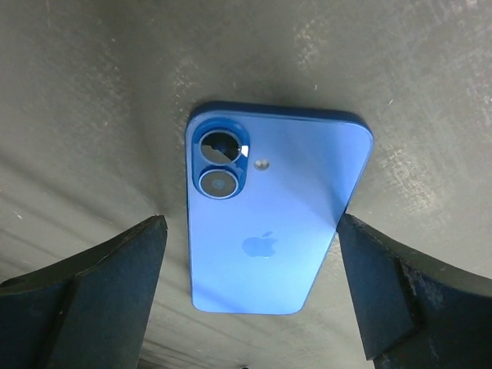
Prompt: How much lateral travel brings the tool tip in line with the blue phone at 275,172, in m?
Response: 0.01 right

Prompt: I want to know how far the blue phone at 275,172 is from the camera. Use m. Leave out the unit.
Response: 0.13

